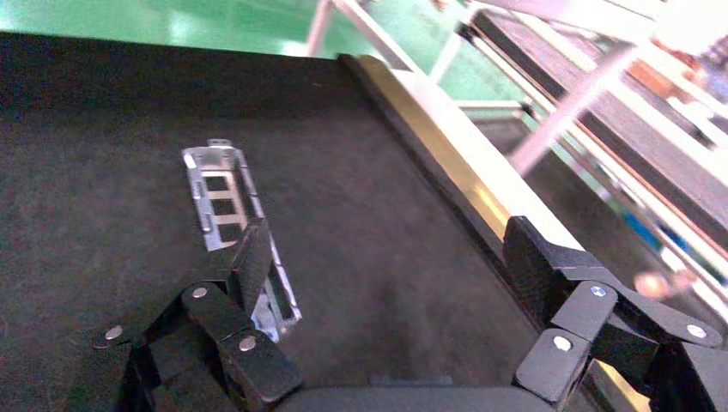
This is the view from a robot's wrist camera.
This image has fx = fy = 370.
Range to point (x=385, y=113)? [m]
Seen from the camera, point (x=385, y=113) lies at a depth of 0.405 metres.

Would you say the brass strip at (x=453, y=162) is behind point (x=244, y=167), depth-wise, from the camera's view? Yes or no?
yes

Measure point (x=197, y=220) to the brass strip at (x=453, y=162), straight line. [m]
Point (x=197, y=220) and the brass strip at (x=453, y=162) sit about 0.263 metres from each other.

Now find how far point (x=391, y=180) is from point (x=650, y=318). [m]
Measured in 3D, the distance from point (x=650, y=318) to point (x=391, y=180) is 0.259 metres.

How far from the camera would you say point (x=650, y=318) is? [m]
The depth of point (x=650, y=318) is 0.097 metres.

